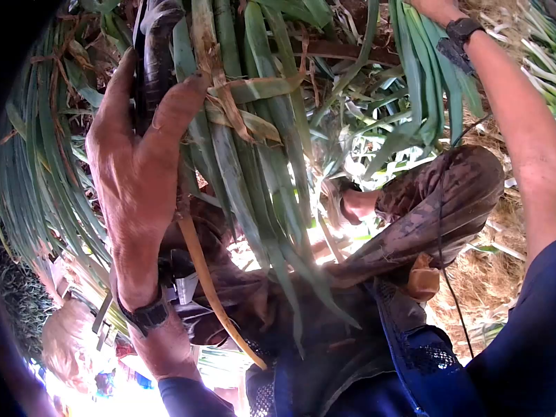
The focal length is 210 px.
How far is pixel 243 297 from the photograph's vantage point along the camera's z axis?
28.8 centimetres

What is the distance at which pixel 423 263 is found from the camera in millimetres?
277

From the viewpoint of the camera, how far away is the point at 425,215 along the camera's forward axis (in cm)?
31.0

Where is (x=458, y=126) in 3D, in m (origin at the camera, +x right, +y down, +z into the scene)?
(0.315, -0.153, 0.258)

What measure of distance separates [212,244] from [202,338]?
160 mm

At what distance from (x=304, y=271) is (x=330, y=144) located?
40.2 cm

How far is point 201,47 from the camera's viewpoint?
0.699 ft

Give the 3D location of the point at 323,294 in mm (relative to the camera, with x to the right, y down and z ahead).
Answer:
(64, 126, 290)

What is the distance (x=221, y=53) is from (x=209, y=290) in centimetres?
28.3

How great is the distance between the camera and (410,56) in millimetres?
257

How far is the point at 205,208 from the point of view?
0.429 metres

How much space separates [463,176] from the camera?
264 millimetres

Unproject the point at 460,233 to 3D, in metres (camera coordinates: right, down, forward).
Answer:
(0.327, 0.044, 0.280)

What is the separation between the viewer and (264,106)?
25.9 cm

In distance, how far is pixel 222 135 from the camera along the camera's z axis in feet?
0.852

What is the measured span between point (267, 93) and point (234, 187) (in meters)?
0.130
